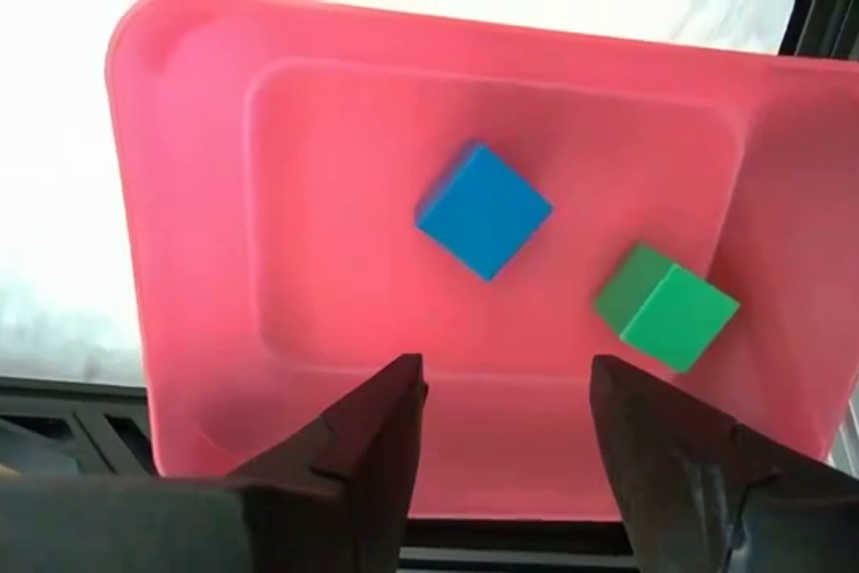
Question: gripper aperture needed for the blue cube? (Unit: cm) Use a full sentence.
Answer: The estimated width of the blue cube is 3 centimetres.

Question: Tell me the distance from the camera to the blue cube. (Unit: cm) Use a full sentence.
Answer: The blue cube sits 16 centimetres from the camera.

Question: What's the as-the-crow-flies distance from the blue cube at (484, 210) to the red tray at (186, 239)? (Unit: cm) Use a full sentence.
Answer: A string stretched from the blue cube to the red tray would measure 8 centimetres.

